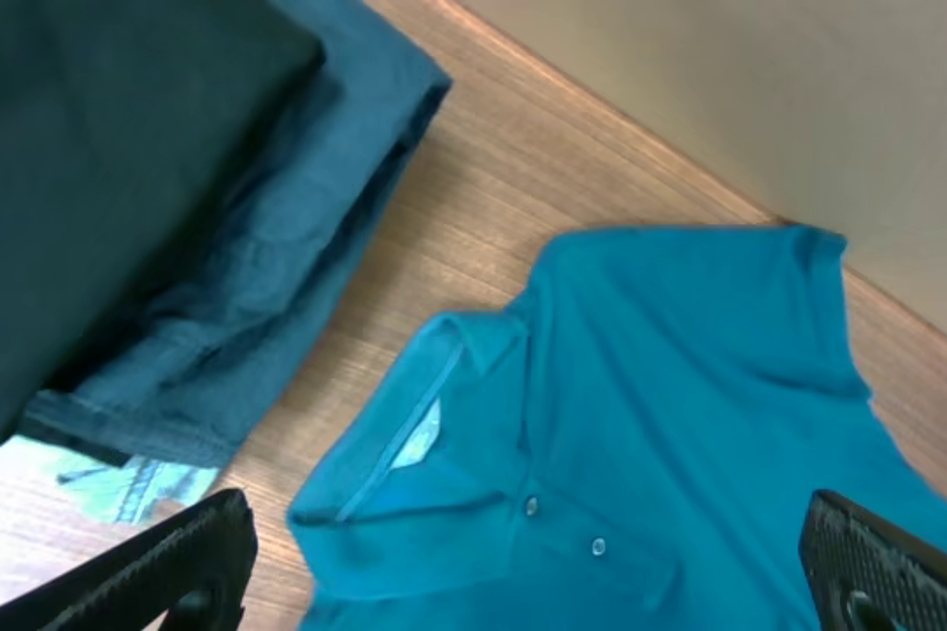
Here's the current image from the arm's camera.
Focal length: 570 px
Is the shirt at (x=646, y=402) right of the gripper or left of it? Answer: Right.
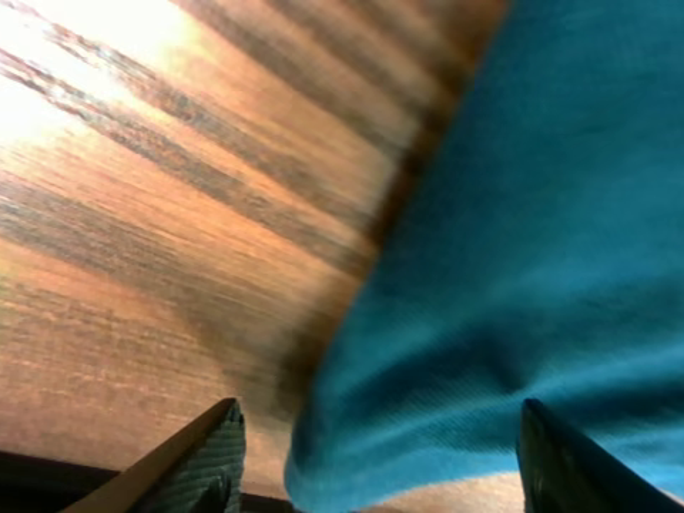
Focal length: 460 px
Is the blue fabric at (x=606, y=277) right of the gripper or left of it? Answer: Right.
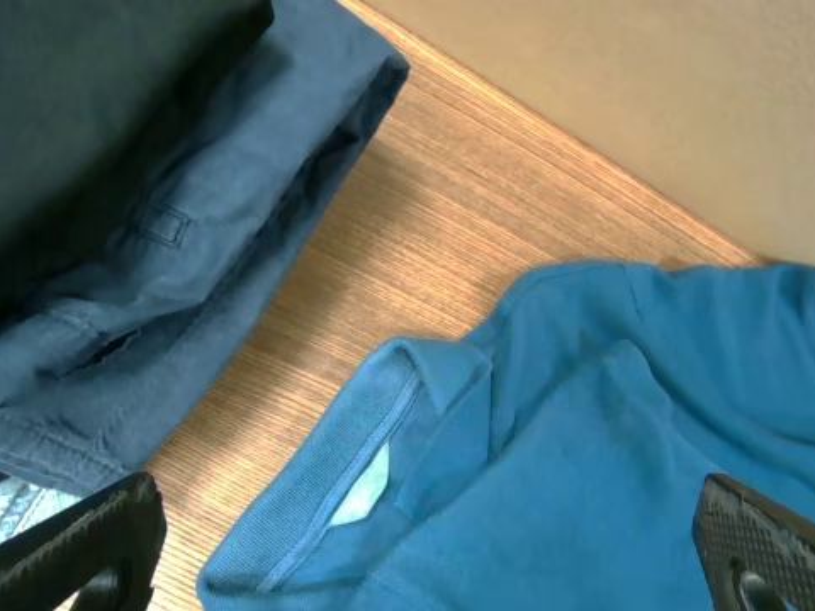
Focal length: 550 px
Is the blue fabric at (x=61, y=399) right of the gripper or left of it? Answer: Left.
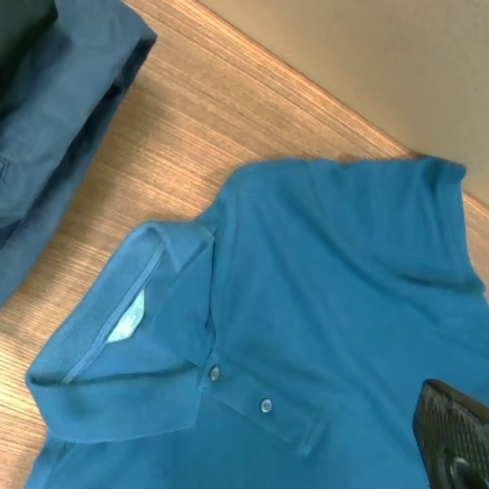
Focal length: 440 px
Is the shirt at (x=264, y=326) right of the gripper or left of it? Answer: Right.
